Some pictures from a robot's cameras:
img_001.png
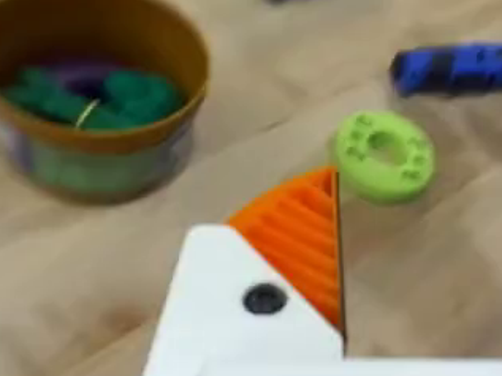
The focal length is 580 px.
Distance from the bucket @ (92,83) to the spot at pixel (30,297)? 149 millimetres
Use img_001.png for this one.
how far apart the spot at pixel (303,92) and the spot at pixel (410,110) 108 millimetres
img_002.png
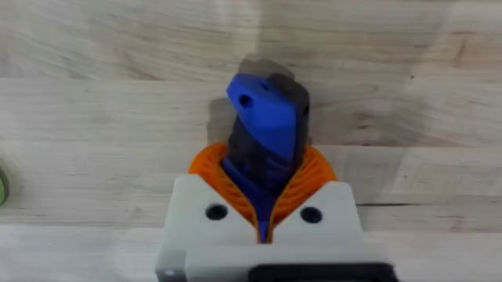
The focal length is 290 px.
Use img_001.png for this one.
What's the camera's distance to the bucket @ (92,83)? 424 millimetres
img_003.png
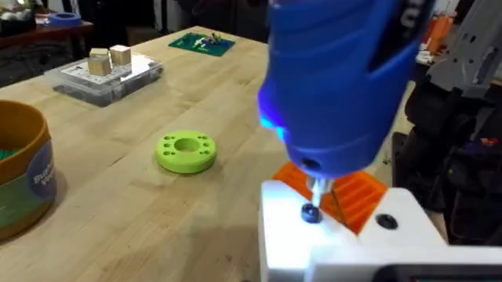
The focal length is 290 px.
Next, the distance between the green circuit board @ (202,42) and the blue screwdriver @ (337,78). 859 millimetres
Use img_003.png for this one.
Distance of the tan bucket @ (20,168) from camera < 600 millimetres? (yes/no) yes
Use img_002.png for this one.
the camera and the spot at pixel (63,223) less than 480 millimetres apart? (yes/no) yes
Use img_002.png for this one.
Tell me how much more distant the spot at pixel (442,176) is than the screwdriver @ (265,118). 65 millimetres
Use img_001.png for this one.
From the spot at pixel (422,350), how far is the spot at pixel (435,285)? 55 millimetres
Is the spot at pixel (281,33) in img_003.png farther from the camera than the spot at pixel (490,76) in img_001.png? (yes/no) no
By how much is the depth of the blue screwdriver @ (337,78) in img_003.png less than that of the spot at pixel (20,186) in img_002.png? 126 millimetres
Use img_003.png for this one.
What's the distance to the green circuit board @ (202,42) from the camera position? 882 millimetres
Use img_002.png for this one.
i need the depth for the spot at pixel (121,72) 171 millimetres
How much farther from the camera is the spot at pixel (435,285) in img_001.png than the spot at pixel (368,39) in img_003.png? 351 millimetres
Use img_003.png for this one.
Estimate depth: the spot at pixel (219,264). 296 millimetres
